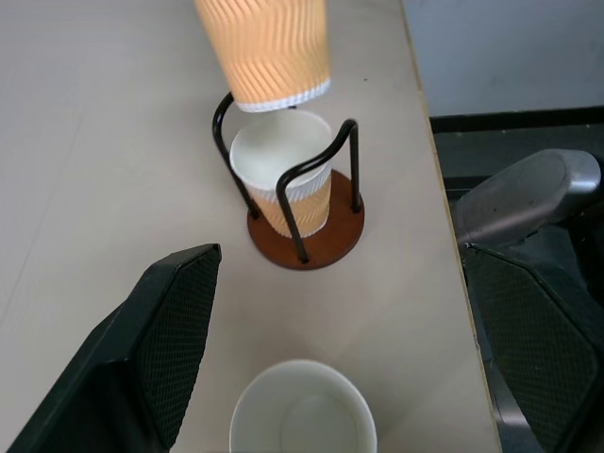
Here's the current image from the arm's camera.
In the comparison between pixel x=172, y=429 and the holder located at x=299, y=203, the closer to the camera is pixel x=172, y=429.
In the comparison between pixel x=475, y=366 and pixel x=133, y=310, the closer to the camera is pixel x=133, y=310.
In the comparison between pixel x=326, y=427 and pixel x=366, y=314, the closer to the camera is pixel x=326, y=427.
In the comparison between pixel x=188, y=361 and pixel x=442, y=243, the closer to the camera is pixel x=188, y=361.
